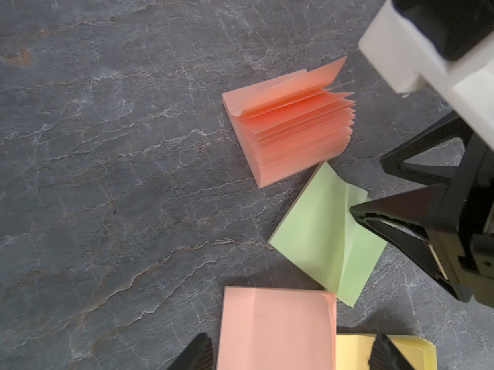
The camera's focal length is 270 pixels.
1. Tell me the width of the green page at 333,248 in the real world. (Unit: metres) Just the number.
0.081
2. the depth at the green page at 333,248 (metres)? Just the number.
0.212
